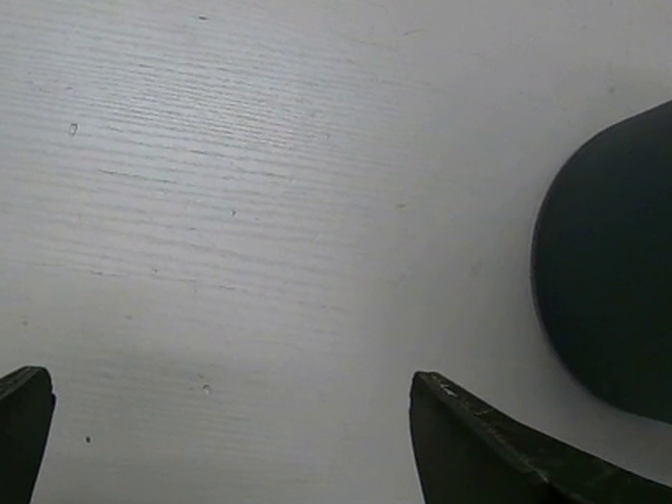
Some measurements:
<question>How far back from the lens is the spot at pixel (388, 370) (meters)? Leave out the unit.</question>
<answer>0.307</answer>
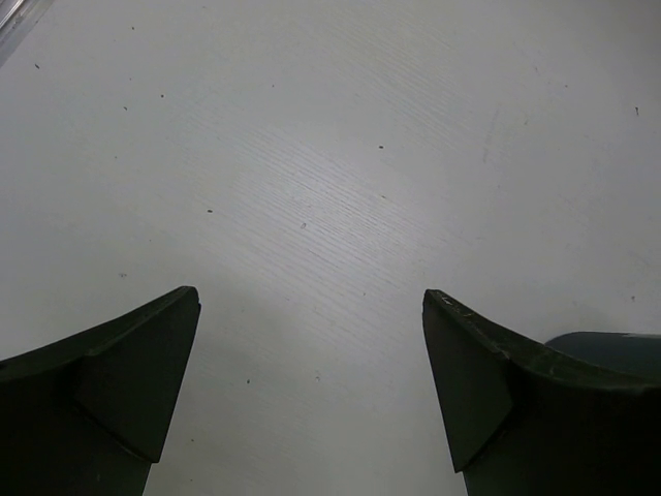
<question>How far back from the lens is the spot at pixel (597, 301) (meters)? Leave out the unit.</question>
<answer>0.387</answer>
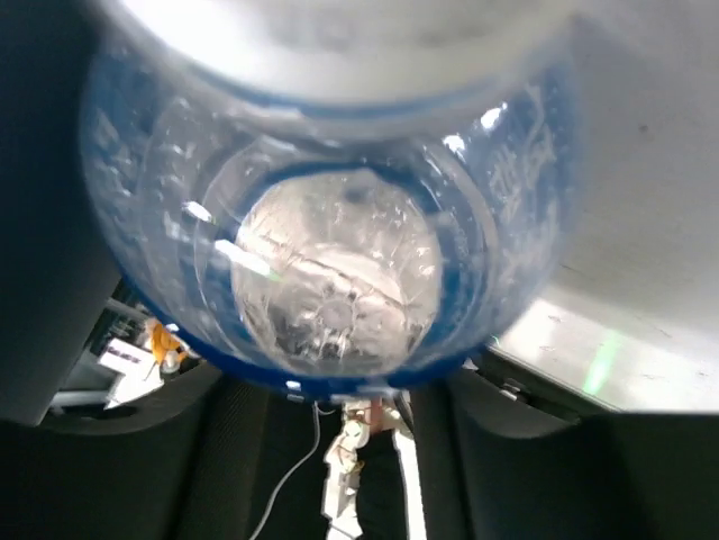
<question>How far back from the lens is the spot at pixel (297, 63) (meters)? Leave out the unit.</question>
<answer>0.101</answer>
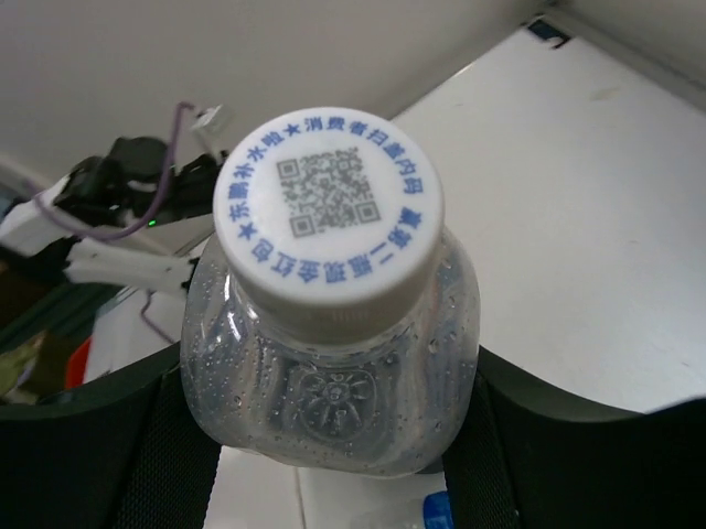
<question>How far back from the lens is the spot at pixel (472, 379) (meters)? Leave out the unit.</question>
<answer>0.093</answer>
